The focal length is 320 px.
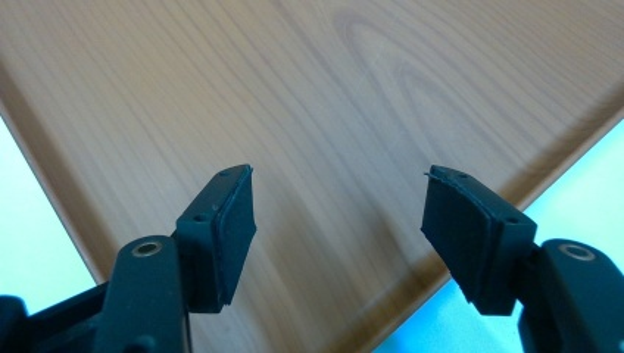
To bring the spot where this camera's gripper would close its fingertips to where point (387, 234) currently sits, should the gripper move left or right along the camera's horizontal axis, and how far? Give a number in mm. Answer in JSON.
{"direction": "right", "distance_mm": 21}

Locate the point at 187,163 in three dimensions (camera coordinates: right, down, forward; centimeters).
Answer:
(-5.2, -0.5, 13.3)

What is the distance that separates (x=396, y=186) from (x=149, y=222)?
100mm

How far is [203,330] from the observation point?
0.381 ft

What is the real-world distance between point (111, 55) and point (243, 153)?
0.082 m

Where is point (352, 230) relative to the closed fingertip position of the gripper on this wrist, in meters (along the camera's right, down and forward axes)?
(0.007, 0.014, 0.012)

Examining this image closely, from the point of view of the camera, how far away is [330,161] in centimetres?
13.2

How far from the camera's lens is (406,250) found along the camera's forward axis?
0.122 metres

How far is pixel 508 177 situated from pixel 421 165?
1.37 inches

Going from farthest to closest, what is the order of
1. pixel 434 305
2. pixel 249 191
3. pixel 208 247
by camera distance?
1. pixel 434 305
2. pixel 249 191
3. pixel 208 247

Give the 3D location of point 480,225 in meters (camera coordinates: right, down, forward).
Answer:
(0.039, 0.011, 0.073)

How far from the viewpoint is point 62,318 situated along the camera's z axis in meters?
0.060

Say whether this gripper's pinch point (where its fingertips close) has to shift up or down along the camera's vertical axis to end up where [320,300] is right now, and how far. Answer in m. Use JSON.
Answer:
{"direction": "down", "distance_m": 0.040}

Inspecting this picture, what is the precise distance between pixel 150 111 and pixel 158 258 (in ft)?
0.321

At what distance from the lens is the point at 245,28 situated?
0.494 feet

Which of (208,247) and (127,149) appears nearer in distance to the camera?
(208,247)

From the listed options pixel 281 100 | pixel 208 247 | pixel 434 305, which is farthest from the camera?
pixel 281 100

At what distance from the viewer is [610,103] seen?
5.34 inches

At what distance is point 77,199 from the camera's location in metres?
0.129

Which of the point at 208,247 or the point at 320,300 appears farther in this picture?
the point at 320,300

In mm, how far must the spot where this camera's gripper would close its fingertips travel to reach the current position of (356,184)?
20

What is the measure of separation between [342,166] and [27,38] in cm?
16.1

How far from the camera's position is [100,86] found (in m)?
0.144

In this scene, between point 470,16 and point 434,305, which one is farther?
point 470,16

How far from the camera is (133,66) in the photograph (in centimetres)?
14.6

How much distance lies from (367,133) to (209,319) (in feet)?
0.312

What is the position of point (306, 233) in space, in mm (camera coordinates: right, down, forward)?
(-2, 22, 125)
